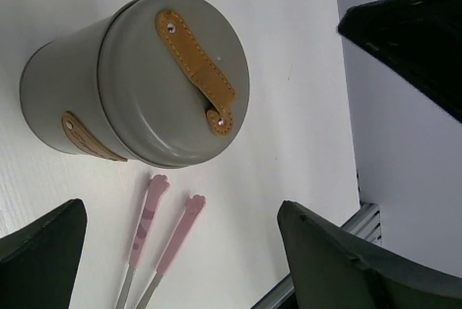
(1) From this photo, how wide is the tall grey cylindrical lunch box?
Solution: 3.8 inches.
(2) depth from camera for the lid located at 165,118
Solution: 8.6 inches.
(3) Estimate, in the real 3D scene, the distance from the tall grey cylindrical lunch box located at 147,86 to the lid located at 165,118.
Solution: 0.8 inches.
